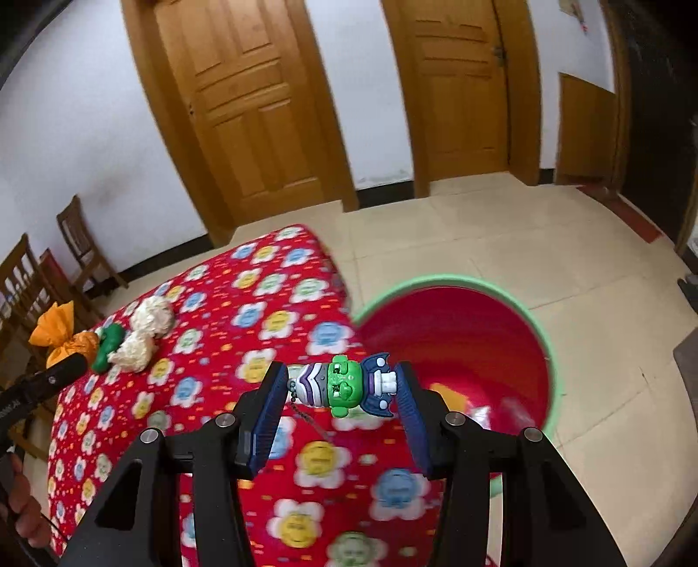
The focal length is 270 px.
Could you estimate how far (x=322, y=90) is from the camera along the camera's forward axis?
105.2cm

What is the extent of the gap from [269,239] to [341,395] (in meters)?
0.34

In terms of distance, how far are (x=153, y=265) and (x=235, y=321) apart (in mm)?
1945

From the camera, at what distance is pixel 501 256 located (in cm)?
104.4

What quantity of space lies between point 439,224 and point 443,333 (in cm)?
111.5

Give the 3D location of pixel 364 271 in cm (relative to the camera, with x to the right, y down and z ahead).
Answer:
(9.3, -11.7, 117.0)

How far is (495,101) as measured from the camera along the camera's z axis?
1243mm

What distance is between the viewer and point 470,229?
122.5 cm

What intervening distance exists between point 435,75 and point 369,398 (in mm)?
1819

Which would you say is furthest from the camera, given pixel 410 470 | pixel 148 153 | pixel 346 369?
pixel 148 153

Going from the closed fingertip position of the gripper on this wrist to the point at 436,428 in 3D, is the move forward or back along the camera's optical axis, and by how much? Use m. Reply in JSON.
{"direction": "back", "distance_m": 0.056}

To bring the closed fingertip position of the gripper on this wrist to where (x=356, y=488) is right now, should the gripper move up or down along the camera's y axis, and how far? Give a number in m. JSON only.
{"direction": "down", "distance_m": 0.088}

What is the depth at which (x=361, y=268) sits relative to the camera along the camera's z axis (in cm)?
118.9

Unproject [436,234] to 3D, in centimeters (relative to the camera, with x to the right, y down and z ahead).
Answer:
(45.5, -31.1, 124.2)

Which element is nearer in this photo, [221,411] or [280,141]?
[221,411]

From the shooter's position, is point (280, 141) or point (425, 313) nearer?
point (425, 313)

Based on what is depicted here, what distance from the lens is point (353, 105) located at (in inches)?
44.23

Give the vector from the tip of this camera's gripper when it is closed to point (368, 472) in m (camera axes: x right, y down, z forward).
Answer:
(0.016, 0.079, 0.022)

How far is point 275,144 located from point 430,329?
60.91 inches

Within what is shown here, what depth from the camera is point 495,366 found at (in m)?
0.32

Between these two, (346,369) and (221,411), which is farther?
(221,411)

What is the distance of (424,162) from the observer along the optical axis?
4.513ft

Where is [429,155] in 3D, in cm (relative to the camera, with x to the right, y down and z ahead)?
(57.0, -94.6, 153.6)

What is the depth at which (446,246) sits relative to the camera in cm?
116.9

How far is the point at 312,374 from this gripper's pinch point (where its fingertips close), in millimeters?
18

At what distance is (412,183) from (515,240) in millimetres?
687

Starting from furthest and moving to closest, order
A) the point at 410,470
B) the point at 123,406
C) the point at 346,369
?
the point at 123,406 > the point at 410,470 > the point at 346,369
